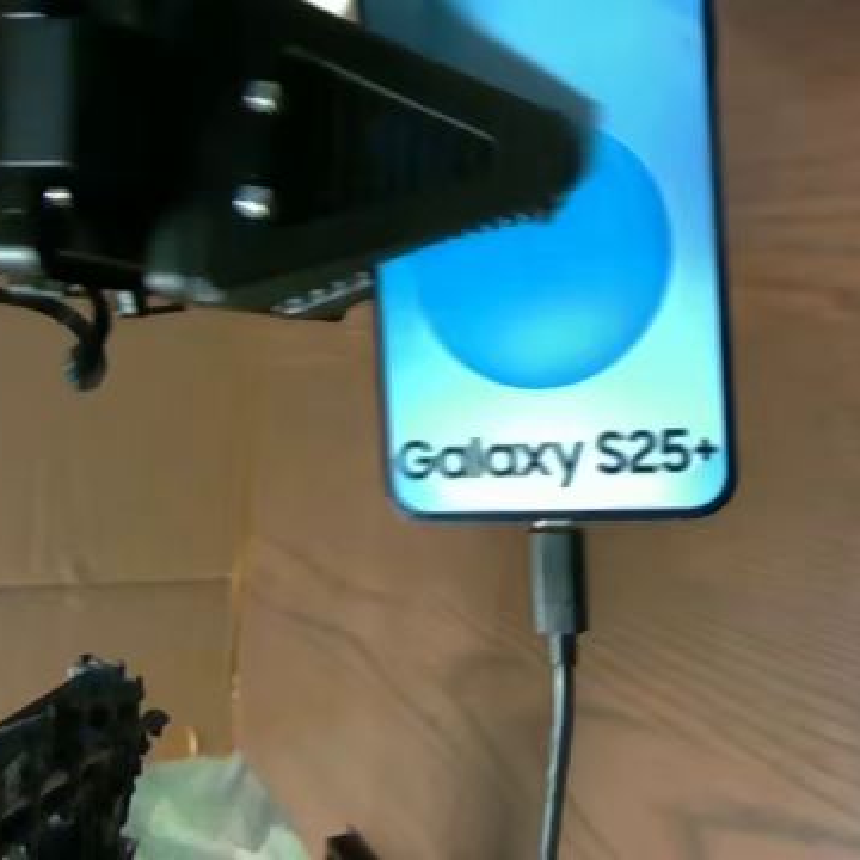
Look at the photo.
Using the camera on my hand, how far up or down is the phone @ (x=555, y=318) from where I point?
Looks like 25 mm up.
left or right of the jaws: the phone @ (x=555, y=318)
Looks like right.
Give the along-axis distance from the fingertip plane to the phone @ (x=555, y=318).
That'd be 82 mm.
